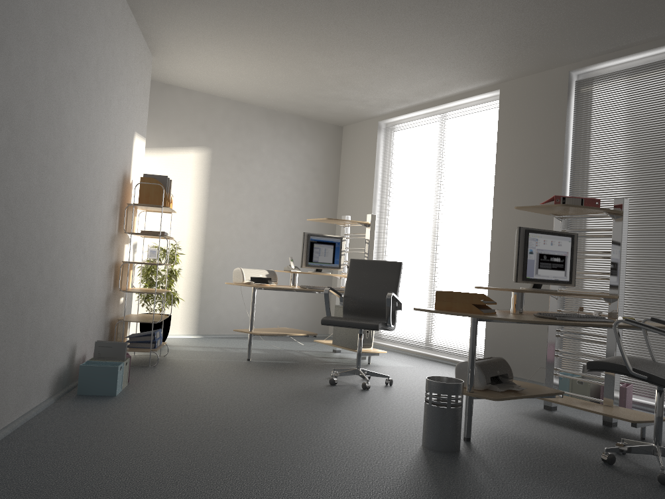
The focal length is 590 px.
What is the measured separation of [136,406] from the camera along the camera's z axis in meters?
3.66

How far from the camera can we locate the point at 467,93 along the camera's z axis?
6480mm

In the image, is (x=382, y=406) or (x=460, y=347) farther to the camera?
(x=460, y=347)

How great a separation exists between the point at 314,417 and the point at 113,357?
153 cm

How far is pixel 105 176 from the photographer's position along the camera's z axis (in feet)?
14.8

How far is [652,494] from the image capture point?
272cm

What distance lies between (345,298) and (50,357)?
246 centimetres

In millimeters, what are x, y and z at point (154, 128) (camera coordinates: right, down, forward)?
(-2083, -1413, 6874)

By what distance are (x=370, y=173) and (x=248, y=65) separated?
237 centimetres

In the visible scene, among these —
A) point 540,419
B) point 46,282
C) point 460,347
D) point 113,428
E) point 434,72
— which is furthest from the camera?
point 460,347

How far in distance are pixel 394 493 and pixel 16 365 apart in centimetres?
202

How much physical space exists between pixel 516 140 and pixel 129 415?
441 centimetres

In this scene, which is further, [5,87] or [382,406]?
[382,406]

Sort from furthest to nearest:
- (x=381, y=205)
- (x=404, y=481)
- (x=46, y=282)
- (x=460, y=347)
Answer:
(x=381, y=205) → (x=460, y=347) → (x=46, y=282) → (x=404, y=481)

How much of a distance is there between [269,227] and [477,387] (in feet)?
15.6

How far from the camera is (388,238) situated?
24.6ft

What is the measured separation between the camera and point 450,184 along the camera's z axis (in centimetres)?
684

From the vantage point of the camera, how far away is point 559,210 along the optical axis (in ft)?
13.5

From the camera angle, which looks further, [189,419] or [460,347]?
[460,347]

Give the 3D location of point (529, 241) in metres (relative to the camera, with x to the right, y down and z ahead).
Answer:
(1.33, -0.05, 3.96)

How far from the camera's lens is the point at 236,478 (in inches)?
100

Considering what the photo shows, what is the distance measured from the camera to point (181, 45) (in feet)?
18.7

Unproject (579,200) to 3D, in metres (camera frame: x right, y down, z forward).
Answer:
(1.69, -0.33, 4.01)
